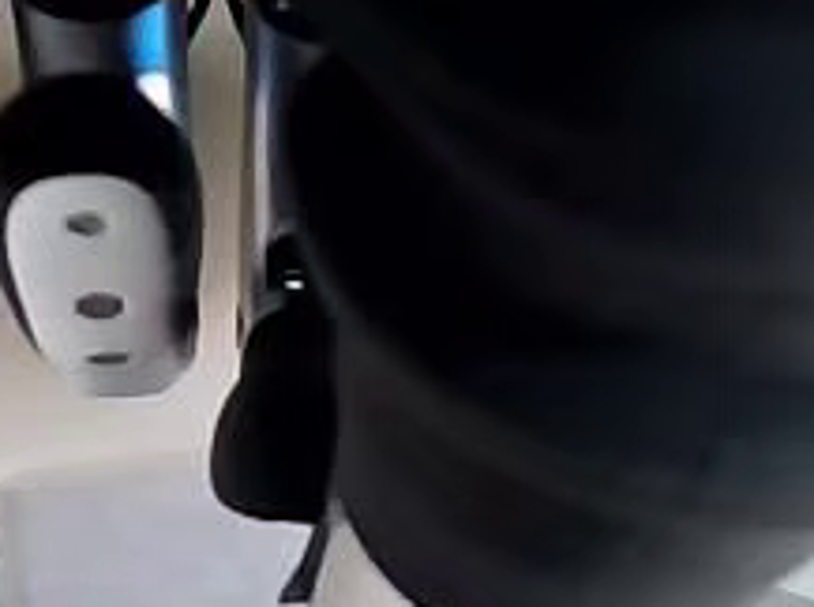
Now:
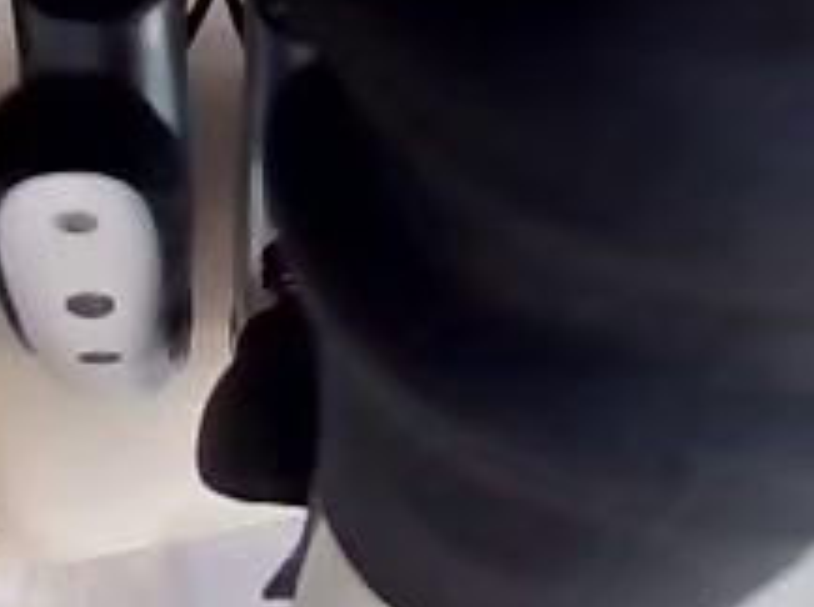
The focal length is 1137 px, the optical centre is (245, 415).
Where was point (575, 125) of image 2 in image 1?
on the gripper
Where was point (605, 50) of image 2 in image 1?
on the gripper
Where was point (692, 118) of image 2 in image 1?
on the gripper
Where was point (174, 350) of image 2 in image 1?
on the gripper
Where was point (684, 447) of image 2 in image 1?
on the gripper
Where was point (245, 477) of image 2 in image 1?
on the gripper
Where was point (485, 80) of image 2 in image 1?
on the gripper
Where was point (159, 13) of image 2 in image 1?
on the gripper
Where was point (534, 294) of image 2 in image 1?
on the gripper
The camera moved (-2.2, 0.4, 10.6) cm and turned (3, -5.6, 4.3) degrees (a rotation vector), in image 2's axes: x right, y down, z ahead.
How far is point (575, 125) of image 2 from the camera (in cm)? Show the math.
Same point in image 1: it moves with the camera, so can't triangulate
Estimated depth ≈ 5.0 cm
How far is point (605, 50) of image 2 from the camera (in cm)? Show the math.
Same point in image 1: it moves with the camera, so can't triangulate
Estimated depth ≈ 5.0 cm
